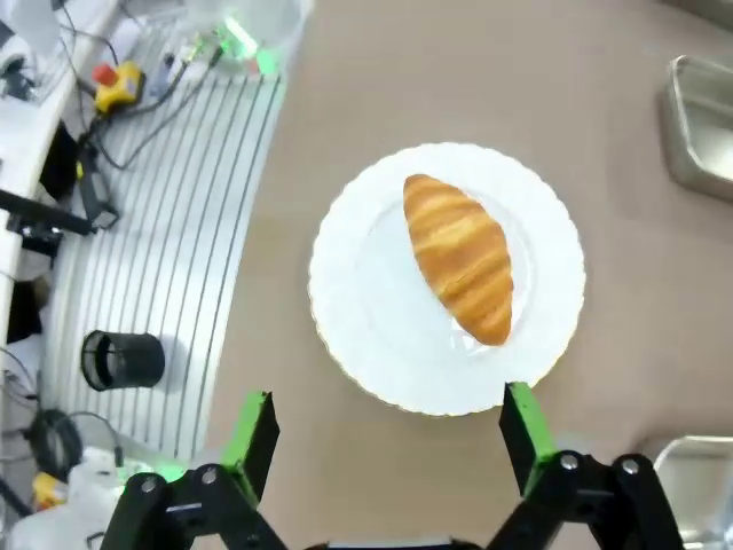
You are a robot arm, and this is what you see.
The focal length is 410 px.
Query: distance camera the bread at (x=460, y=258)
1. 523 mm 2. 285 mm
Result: 2
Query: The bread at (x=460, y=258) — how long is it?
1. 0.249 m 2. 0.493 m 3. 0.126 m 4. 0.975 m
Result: 3
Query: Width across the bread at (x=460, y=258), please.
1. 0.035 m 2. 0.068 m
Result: 2
